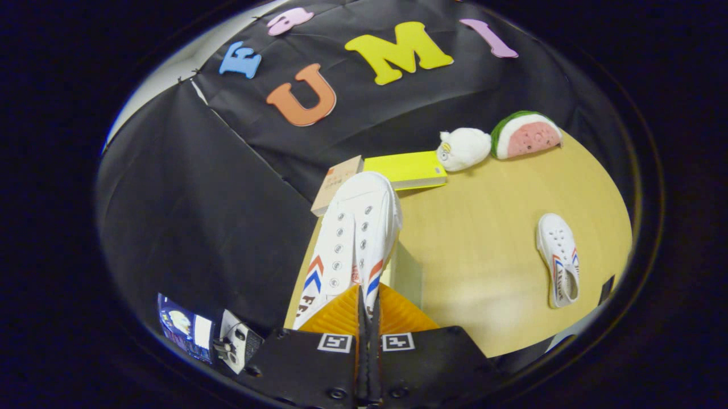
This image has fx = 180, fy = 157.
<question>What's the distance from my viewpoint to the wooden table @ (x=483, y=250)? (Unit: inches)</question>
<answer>13.6</answer>
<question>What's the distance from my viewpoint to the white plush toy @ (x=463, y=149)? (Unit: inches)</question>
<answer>18.8</answer>
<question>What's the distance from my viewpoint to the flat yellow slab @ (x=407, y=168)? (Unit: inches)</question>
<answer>22.4</answer>
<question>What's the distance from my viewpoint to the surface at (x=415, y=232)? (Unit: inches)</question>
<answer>19.1</answer>
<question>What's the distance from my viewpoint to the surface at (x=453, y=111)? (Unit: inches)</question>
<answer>24.5</answer>
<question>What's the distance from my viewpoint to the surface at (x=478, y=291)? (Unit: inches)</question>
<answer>11.4</answer>
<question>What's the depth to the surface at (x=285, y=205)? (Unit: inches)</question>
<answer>38.5</answer>
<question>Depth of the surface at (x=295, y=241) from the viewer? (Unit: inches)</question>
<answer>38.6</answer>
